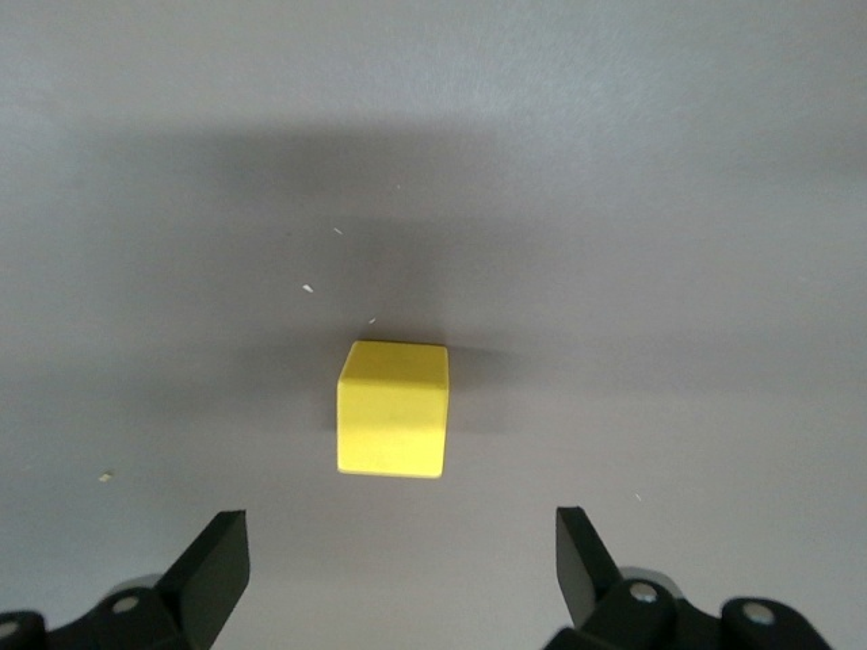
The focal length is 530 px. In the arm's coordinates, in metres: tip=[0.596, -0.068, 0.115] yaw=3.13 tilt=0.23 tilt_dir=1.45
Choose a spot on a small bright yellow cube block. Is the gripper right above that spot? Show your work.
Small bright yellow cube block: pixel (393, 386)
Where the gripper would land: (414, 407)
Offset right in the image ~ -0.009 m
Offset up in the image ~ 0.009 m
Image right, in the arm's axes = (cos(yaw), sin(yaw)) = (cos(3.13), sin(3.13)) = (-1.000, 0.012)
Image up, in the arm's axes = (-sin(yaw), cos(yaw)) = (-0.012, -1.000)
Move = offset right * image right + offset up * image up = -0.009 * (-1.000, 0.012) + 0.009 * (-0.012, -1.000) = (0.009, -0.009) m
New position = tip + move = (0.596, -0.068) + (0.009, -0.009) = (0.605, -0.077) m
Length of the move = sqrt(0.009**2 + (-0.009)**2) = 0.013 m
Lined up (within 0.02 m)? 0.013 < 0.02, so yes
